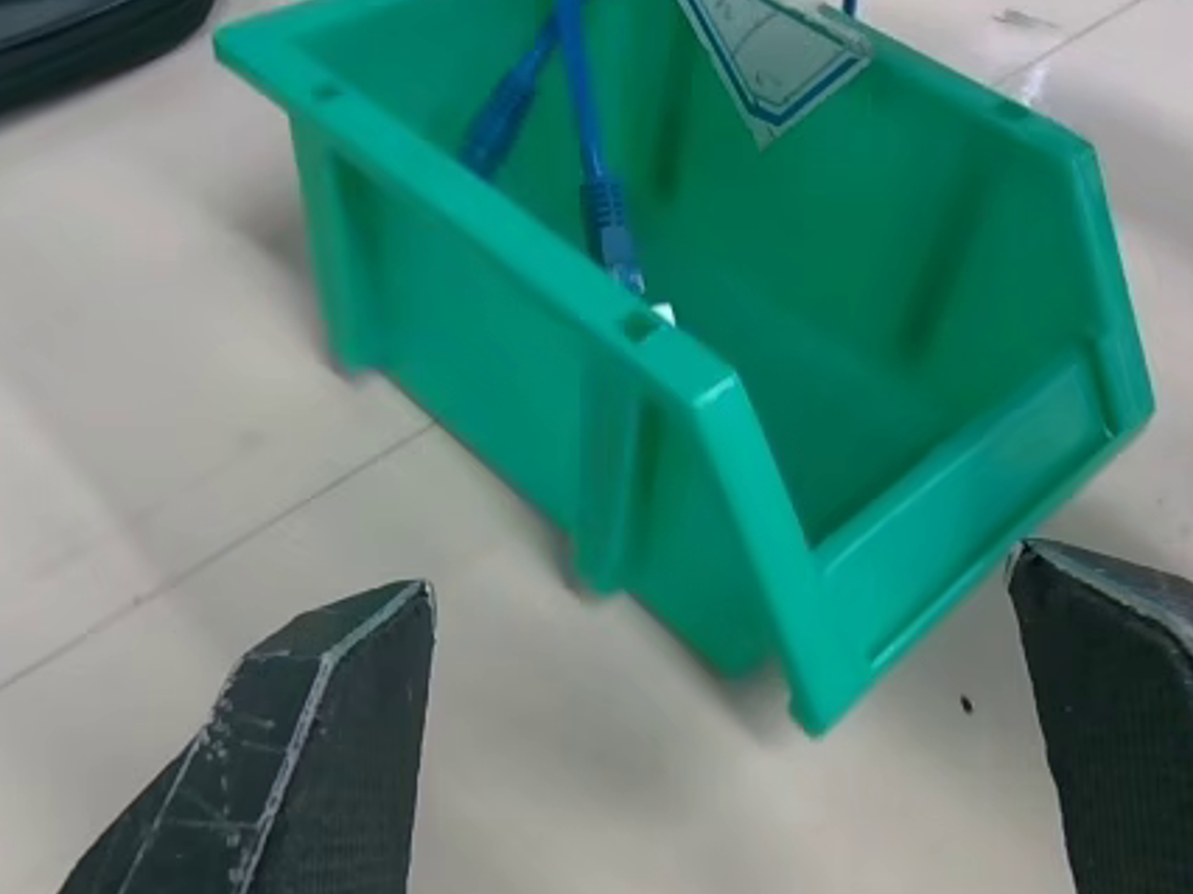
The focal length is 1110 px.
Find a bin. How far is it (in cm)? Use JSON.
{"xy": [709, 404], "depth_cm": 16.5}
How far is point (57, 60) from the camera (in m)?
0.321
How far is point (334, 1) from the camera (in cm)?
23.7
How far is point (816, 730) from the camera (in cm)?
19.0
